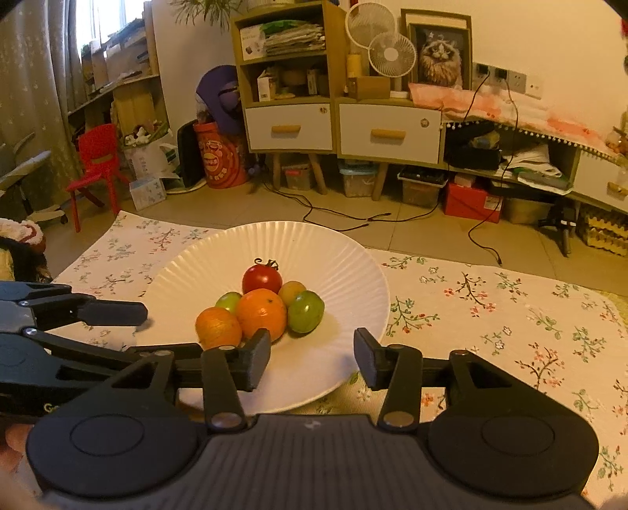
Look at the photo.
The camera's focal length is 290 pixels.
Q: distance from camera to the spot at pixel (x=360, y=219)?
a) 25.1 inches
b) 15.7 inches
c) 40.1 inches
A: c) 40.1 inches
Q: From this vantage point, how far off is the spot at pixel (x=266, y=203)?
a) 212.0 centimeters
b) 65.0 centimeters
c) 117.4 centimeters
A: c) 117.4 centimeters
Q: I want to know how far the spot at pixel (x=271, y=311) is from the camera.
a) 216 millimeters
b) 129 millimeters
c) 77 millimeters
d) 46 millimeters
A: a) 216 millimeters
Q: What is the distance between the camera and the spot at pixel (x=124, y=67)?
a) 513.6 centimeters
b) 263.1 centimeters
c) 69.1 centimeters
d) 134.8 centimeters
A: d) 134.8 centimeters
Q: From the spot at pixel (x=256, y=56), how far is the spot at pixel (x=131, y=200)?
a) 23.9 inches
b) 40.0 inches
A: b) 40.0 inches
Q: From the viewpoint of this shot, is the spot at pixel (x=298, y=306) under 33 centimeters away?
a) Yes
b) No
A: a) Yes
